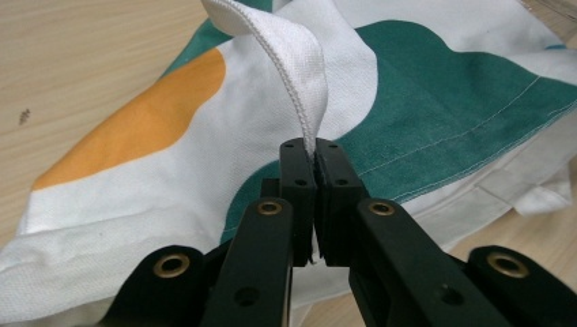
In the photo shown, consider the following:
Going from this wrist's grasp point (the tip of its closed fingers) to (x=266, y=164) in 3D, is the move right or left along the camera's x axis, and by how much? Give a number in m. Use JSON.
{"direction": "left", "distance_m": 0.022}

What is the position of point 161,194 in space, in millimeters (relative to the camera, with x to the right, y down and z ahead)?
(-72, 17, 168)

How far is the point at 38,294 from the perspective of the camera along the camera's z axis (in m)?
0.13

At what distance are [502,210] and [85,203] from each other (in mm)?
254

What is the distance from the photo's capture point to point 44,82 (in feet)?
0.80

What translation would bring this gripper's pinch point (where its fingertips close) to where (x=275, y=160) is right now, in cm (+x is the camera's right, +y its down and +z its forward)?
(-1.7, -0.4, 5.3)

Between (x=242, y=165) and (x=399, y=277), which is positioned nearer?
(x=399, y=277)

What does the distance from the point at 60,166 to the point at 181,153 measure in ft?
0.21

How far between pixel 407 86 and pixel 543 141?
121mm

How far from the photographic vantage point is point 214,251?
7.3 cm

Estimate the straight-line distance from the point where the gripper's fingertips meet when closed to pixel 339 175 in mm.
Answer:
25

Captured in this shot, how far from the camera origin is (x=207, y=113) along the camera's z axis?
0.18 metres

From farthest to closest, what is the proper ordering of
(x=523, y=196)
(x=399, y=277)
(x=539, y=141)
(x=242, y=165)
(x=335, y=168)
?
(x=539, y=141) > (x=523, y=196) > (x=242, y=165) > (x=335, y=168) > (x=399, y=277)

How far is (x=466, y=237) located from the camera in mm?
202

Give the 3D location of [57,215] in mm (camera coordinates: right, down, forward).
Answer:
(-123, 28, 156)

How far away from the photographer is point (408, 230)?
0.07 meters

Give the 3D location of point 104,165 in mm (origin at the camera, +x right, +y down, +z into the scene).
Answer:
(-104, 1, 166)

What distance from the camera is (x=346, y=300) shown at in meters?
0.17

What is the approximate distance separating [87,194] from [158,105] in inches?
2.48

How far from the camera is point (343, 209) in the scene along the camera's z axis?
0.270ft

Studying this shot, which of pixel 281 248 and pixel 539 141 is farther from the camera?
pixel 539 141

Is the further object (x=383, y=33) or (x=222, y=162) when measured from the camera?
(x=383, y=33)

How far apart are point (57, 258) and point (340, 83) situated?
0.599ft

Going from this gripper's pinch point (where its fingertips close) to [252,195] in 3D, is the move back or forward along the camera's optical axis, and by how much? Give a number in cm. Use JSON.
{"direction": "forward", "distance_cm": 4.8}

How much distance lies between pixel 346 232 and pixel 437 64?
0.19 meters

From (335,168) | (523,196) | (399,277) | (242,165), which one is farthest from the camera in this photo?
(523,196)

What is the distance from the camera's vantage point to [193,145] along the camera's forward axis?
174mm
